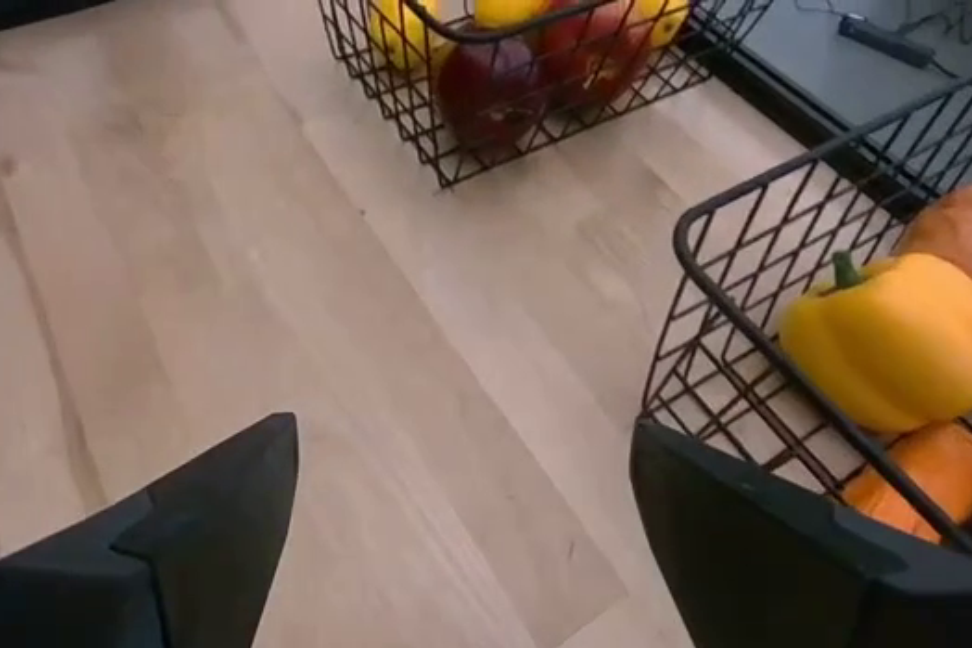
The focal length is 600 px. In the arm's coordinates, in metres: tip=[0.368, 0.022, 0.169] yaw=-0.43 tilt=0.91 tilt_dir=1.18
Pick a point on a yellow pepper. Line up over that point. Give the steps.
Yellow pepper: pixel (891, 335)
Where the gripper would land: (459, 594)
Gap right in the image: about 0.194 m
Gap up in the image: about 0.099 m
Image right, in the arm's axes = (cos(yaw), sin(yaw)) = (cos(-0.43), sin(-0.43)) = (0.909, -0.417)
Image up, in the arm's axes = (-sin(yaw), cos(yaw)) = (0.417, 0.909)
Move = gap right * image right + gap up * image up = 0.194 * (0.909, -0.417) + 0.099 * (0.417, 0.909) = (0.218, 0.009) m
Target = tip + move = (0.368, 0.022) + (0.218, 0.009) = (0.586, 0.031) m
Distance to move = sqrt(0.218^2 + 0.009^2) = 0.218 m
Already lined up (within 0.02 m)? 0.218 >= 0.02, so no
